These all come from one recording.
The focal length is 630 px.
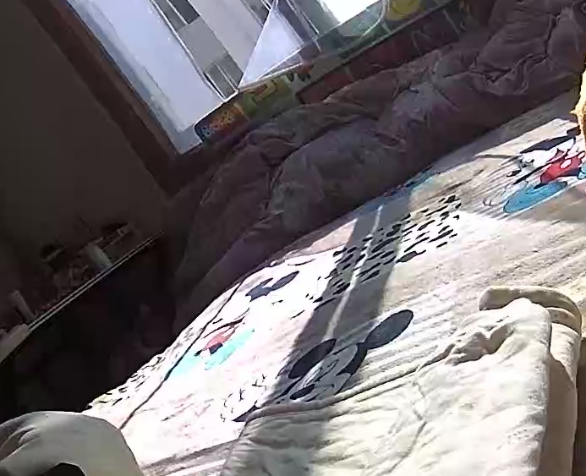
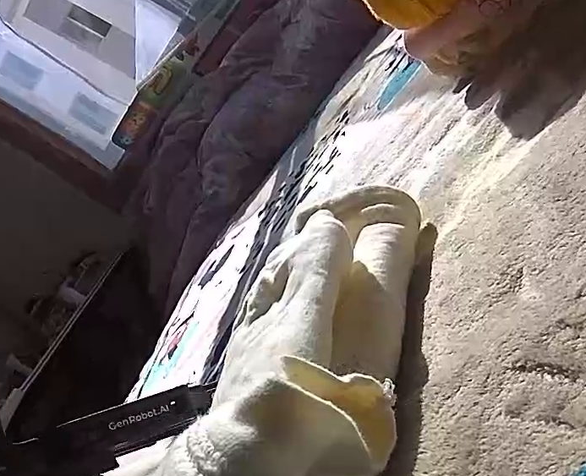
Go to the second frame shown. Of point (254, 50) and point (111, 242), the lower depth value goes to point (254, 50).
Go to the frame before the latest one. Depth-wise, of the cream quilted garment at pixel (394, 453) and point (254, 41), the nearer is the cream quilted garment at pixel (394, 453).
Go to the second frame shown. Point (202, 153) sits 1.6 m from the camera.
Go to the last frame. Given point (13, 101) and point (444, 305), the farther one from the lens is point (13, 101).
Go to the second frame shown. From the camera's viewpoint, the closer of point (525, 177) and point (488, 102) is point (525, 177).
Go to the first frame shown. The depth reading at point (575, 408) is 0.3 m.
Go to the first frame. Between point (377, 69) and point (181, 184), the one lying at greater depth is point (181, 184).
